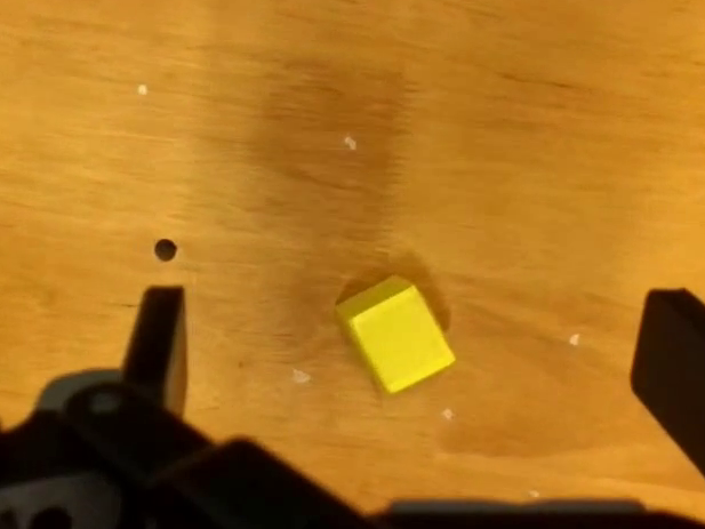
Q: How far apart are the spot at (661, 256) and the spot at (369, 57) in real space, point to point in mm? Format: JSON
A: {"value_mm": 134}
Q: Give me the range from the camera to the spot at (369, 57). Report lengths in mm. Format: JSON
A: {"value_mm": 314}
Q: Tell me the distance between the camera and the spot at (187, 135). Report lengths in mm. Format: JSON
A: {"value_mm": 319}
